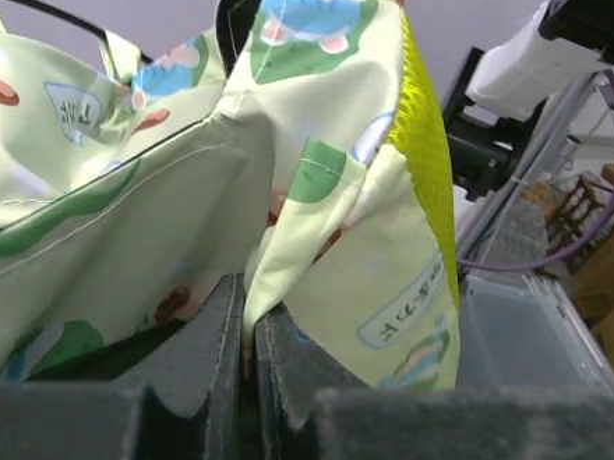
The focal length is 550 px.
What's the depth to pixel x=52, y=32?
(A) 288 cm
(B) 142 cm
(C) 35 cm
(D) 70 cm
(D) 70 cm
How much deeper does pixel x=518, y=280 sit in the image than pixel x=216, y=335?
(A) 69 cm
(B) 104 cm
(B) 104 cm
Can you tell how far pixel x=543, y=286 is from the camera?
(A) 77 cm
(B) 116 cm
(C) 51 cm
(B) 116 cm
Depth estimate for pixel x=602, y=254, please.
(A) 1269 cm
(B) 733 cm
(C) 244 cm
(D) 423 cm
(C) 244 cm
